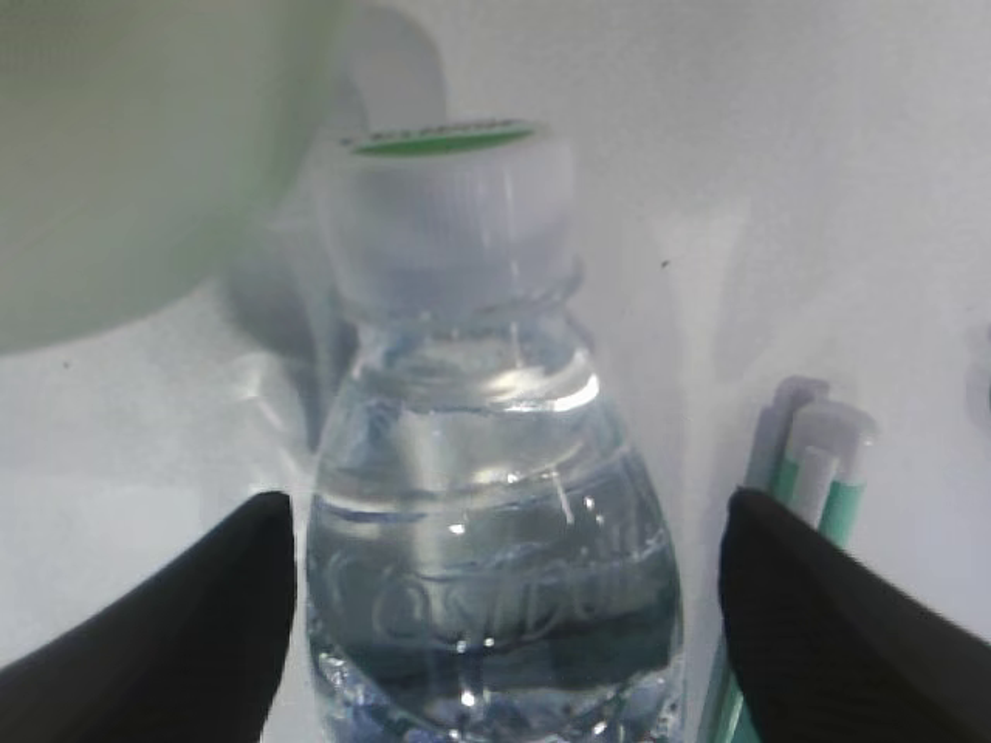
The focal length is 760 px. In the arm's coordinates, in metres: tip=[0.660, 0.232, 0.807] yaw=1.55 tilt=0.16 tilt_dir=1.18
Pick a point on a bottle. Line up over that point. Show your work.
Bottle: pixel (486, 414)
Going straight down, the gripper lands at: (487, 453)
Offset right in the image ≈ -0.002 m
Offset up in the image ≈ 0.017 m
Image right, in the arm's axes = (cos(yaw), sin(yaw)) = (cos(1.55), sin(1.55)) = (0.021, 1.000)
Image up, in the arm's axes = (-sin(yaw), cos(yaw)) = (-1.000, 0.021)
Move = offset right × image right + offset up × image up = -0.002 × (0.021, 1.000) + 0.017 × (-1.000, 0.021) = (-0.017, -0.002) m
New position = tip + move = (0.660, 0.232) + (-0.017, -0.002) = (0.643, 0.230) m
Distance to move = √((-0.017)² + (-0.002)²) = 0.017 m
Lined up to begin with (within 0.02 m)? 0.017 < 0.02, so yes
